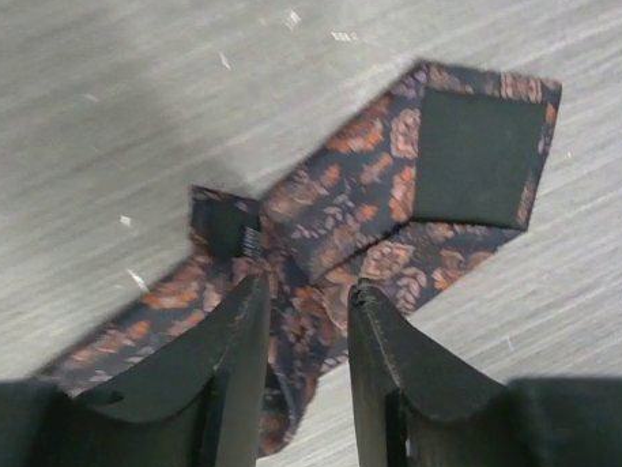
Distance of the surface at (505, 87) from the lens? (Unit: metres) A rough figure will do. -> ~0.21 m
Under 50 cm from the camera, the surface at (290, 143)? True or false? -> true
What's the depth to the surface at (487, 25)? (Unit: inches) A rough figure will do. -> ~8 in
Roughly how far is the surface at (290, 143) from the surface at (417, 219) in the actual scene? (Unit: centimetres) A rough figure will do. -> ~5 cm
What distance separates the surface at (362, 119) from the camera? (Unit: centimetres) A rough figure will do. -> ~20 cm
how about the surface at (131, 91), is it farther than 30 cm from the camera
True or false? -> false
